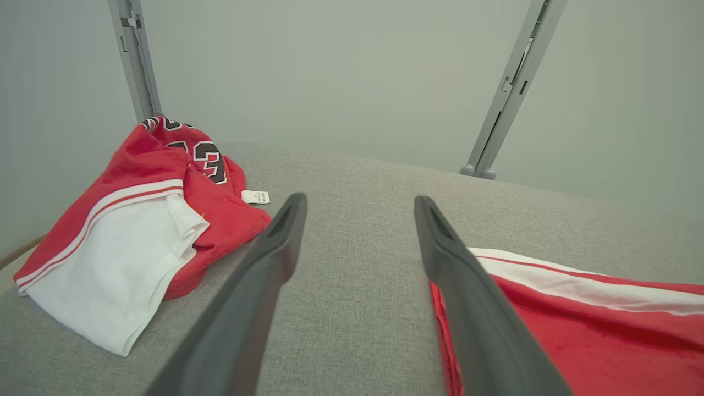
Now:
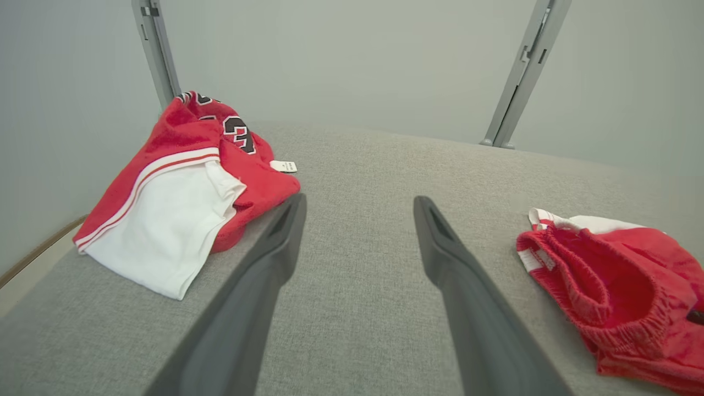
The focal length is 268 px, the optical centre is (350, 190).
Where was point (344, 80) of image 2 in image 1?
[329, 101]
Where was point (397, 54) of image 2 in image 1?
[383, 79]
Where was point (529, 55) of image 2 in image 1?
[511, 84]
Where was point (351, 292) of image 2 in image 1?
[317, 349]
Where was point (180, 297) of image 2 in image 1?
[125, 353]
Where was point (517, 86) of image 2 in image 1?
[499, 112]
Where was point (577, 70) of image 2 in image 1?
[556, 101]
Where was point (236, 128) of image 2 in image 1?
[208, 154]
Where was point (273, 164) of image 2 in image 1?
[244, 194]
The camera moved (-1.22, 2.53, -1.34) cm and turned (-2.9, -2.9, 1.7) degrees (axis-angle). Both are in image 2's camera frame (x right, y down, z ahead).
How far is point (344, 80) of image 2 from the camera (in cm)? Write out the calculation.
Match in image 1: (329, 101)
Lens distortion: small
With the camera's turn undone = (329, 101) rotated by (2.9, 2.9, -1.7) degrees = (339, 86)
Shift in y = 86 - 80 = 6 px, too small to triangulate
Depth by eye: about 75.9 cm
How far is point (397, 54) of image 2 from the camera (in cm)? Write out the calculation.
Match in image 1: (383, 79)
Lens distortion: small
With the camera's turn undone = (383, 79) rotated by (2.9, 2.9, -1.7) degrees = (394, 61)
Shift in y = 61 - 54 = 7 px, too small to triangulate
Depth by eye: about 70.5 cm
